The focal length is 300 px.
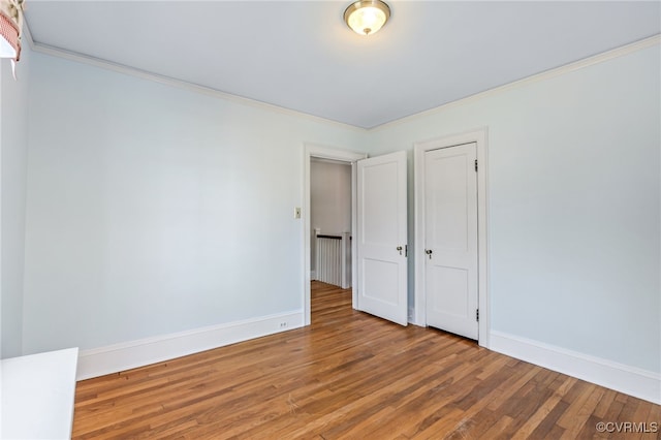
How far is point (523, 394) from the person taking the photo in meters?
2.19

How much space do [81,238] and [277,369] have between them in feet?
6.19

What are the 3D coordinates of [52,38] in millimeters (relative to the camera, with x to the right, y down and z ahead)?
(-1969, -1282, 2131)

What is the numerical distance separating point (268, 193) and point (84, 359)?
2103 millimetres

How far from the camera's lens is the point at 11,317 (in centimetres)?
186

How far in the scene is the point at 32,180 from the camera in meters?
2.19

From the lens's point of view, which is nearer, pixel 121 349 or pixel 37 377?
pixel 37 377

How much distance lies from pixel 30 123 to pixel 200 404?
2347mm

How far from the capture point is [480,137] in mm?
3037

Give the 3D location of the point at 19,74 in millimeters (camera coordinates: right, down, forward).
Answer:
(-1970, -918, 1906)

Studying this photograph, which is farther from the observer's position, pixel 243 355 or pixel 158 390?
pixel 243 355

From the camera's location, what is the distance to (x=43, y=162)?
87.5 inches

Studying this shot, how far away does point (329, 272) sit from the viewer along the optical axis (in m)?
5.86

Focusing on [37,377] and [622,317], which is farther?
[622,317]

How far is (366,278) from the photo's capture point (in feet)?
13.5

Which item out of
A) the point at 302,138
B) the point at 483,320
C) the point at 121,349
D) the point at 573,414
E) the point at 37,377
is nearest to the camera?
the point at 37,377

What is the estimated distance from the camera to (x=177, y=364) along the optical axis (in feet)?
8.65

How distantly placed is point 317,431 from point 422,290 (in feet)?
7.10

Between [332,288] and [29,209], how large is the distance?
4182 millimetres

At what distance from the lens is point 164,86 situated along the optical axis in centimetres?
271

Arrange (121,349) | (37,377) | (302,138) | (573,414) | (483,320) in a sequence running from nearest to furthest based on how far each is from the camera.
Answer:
(37,377)
(573,414)
(121,349)
(483,320)
(302,138)

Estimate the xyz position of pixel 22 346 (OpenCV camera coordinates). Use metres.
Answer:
(-2.18, 0.90, 2.13)

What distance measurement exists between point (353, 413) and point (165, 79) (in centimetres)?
309
